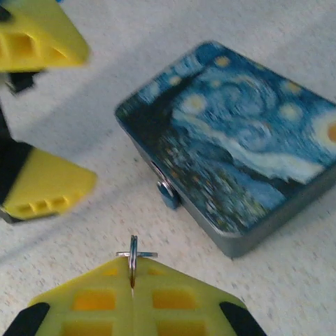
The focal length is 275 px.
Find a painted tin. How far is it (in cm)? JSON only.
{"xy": [240, 154], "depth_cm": 20.6}
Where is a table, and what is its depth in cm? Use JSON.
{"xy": [78, 231], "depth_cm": 31.0}
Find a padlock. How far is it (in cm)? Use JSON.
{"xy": [167, 194], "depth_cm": 26.2}
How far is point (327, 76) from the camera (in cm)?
29.9
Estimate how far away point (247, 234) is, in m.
0.179
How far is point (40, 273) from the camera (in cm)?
30.0
